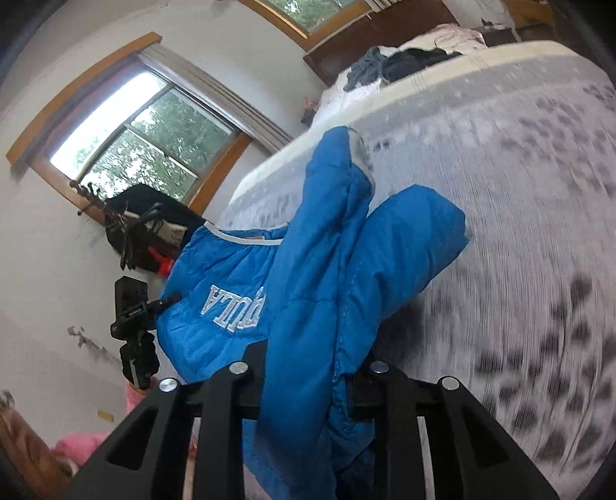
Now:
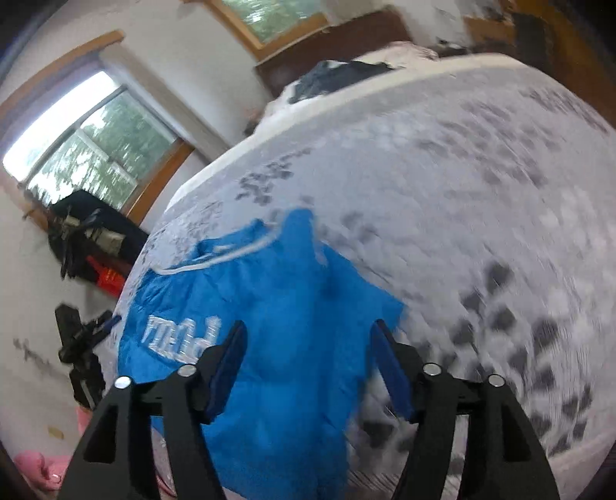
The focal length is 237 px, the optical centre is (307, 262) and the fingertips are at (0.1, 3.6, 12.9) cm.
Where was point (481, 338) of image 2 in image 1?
[563, 349]
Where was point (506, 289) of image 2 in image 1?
[586, 302]
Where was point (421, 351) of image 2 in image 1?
[513, 358]
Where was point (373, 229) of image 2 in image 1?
[470, 234]
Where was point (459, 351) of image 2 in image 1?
[545, 361]
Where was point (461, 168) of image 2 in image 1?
[544, 172]
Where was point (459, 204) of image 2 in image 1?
[547, 211]
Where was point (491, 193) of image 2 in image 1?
[573, 202]
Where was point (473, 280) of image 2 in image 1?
[561, 292]
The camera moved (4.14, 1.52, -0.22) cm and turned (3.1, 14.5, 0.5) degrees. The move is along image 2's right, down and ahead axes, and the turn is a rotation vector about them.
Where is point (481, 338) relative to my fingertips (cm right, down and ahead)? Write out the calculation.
Same point in image 1: (563, 349)
Lens distortion: too large to triangulate
Estimated depth: about 13.1 cm
Right of the camera: about 12.6 cm
Down from the camera: about 5.5 cm
Offset = (right, down, depth) - fingertips = (12.6, 5.5, 13.1) - (0.1, 3.6, 12.9) = (12.5, 1.9, 0.2) cm
If I closed now, would that point be between the fingertips? no
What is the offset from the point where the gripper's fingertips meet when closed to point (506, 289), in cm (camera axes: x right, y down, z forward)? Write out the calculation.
Same point in image 1: (586, 302)
Lens distortion: too large to triangulate
Estimated depth: about 13.3 cm
Right of the camera: about 15.2 cm
Down from the camera: about 2.0 cm
Offset = (right, down, depth) - fingertips = (15.2, 2.0, 13.3) - (0.1, 3.6, 12.9) = (15.1, -1.6, 0.4) cm
If I closed now, would that point be between the fingertips? no
